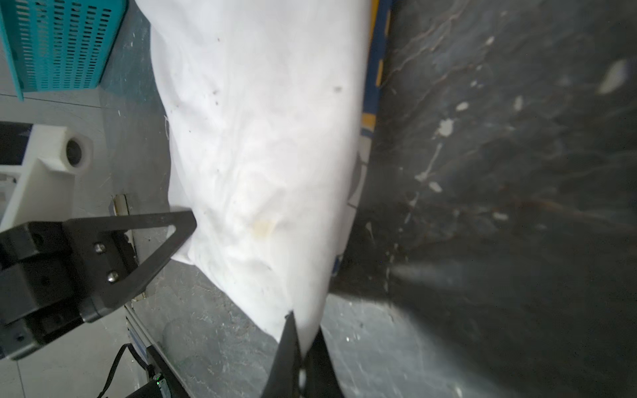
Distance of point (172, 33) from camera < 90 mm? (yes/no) No
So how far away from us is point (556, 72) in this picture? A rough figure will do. 62 mm
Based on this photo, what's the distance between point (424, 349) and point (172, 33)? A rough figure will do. 225 mm
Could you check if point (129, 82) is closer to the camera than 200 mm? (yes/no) No
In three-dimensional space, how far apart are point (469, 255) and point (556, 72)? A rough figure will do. 56 mm
